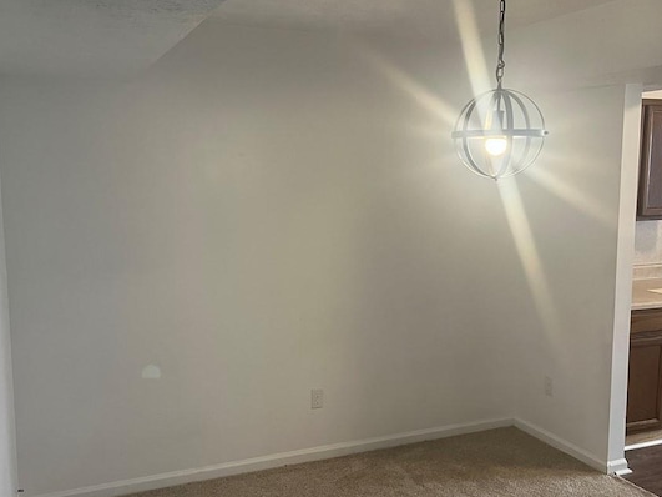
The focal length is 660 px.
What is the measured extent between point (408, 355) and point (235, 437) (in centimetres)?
118

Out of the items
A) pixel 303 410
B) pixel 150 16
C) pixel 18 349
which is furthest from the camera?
pixel 303 410

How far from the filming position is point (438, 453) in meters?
4.02

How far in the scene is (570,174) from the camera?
153 inches

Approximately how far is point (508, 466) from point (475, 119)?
2134mm

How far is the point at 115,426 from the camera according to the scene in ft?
11.4

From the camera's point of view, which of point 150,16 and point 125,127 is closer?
point 150,16

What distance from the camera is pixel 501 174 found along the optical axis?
8.45 feet

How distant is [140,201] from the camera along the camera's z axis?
339 centimetres

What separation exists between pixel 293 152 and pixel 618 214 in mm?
1799

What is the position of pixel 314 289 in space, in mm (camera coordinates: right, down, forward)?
(-94, 236, 3826)

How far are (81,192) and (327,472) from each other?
6.70 ft

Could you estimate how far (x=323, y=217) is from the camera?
12.5 feet

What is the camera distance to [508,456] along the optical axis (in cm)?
399

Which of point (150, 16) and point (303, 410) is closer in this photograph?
point (150, 16)

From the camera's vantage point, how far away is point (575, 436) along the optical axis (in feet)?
13.0

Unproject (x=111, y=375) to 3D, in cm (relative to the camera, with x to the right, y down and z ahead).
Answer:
(-115, 66, 345)

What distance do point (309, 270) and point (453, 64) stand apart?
1.54 m

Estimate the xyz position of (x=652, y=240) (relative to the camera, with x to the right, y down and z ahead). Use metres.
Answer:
(2.39, -0.06, 4.92)

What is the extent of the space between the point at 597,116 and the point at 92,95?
2.68 m

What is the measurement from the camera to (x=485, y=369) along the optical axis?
4374mm

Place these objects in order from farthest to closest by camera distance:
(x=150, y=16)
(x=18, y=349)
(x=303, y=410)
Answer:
1. (x=303, y=410)
2. (x=18, y=349)
3. (x=150, y=16)

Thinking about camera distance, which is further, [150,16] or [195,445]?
[195,445]
